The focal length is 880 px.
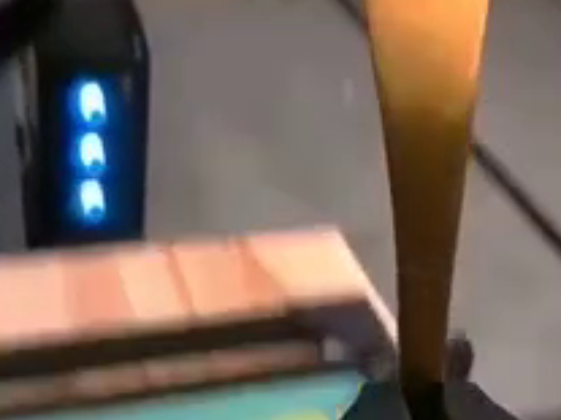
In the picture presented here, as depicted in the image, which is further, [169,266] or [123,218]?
[123,218]

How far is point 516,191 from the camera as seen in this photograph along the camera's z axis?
2575 mm

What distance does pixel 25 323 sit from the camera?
22.69 inches

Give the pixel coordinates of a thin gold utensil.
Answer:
(432, 98)

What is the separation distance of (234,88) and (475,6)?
2.945m

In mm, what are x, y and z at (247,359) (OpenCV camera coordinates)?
(-20, 97, 573)

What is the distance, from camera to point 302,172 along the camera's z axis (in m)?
2.541

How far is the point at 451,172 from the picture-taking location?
0.091 metres

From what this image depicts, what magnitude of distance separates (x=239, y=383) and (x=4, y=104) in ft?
4.701

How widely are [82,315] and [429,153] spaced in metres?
0.525

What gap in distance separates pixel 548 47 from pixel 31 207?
94.77 inches

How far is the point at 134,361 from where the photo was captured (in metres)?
0.563

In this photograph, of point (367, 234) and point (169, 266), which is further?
point (367, 234)

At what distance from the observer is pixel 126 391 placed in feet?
1.779

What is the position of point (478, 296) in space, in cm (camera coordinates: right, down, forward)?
(48.4, 21.2, 211.2)

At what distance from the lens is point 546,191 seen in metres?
2.573

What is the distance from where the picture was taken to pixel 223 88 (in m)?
2.998
